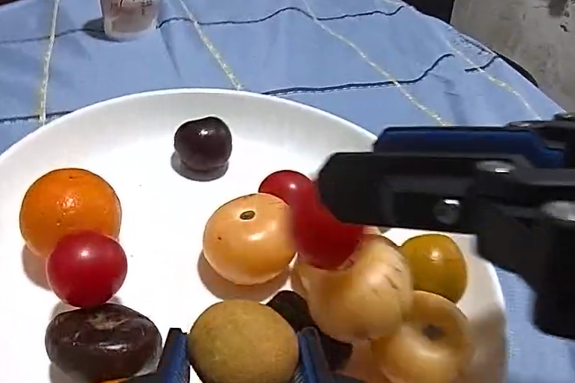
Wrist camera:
Which of the red tomato at column 87, row 261 or the dark wrinkled fruit at column 103, row 343 has the larger y coordinate if y increases downward in the image?
Answer:
the dark wrinkled fruit
If the photo were flipped upside down, which of the red tomato at column 87, row 261 or the orange fruit at column 66, row 201 would end up nearer the top edge?
Answer:
the red tomato
Poking the orange fruit at column 66, row 201 so it moves toward the image's vertical centre line: right or left side?
Answer:
left
